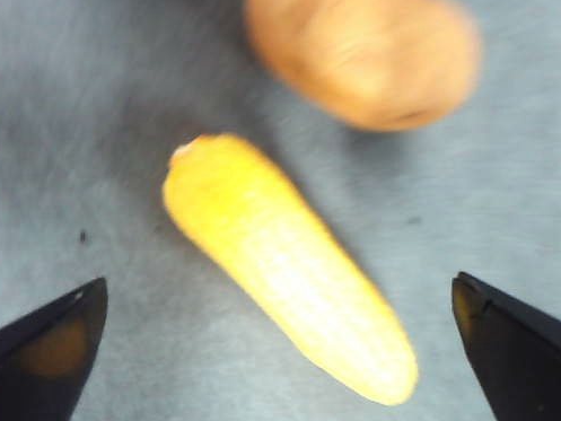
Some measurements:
### Taking 0.2 m as the threshold, is the surface at <434, 143> beyond it from the camera?
Yes.

### How far does the surface at <277, 174> lie from the point of view of this shot, in m? Just the number.
0.194

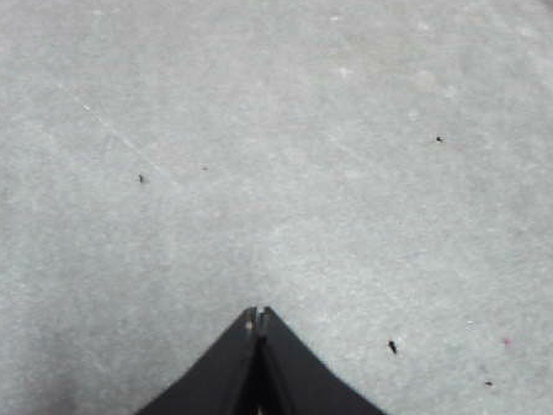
### Taking 0.5 m as the threshold, is the surface at <36, 179> beyond it from the camera?
No.

### How far does the surface at <368, 278> lie from the point of view of this shot, in m? Just the number.
0.218

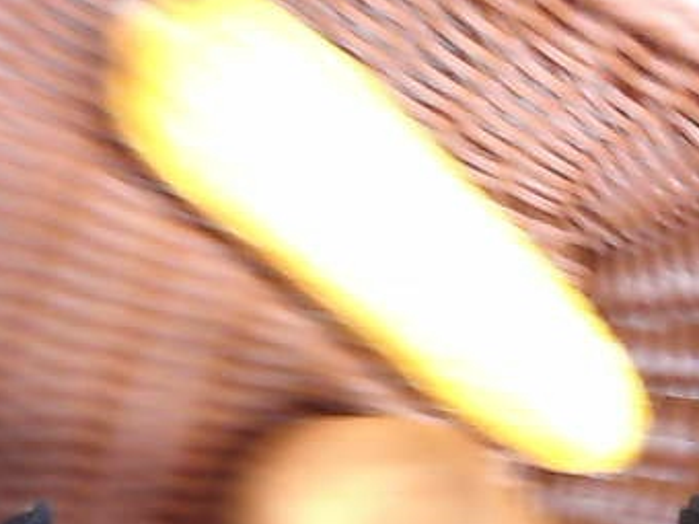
### Taking 0.089 m as the threshold, is the surface at <268, 99> beyond it from the camera?
Yes.

### How far does the surface at <344, 138> lie from the point of view of this shot, in m? Just the number.
0.225

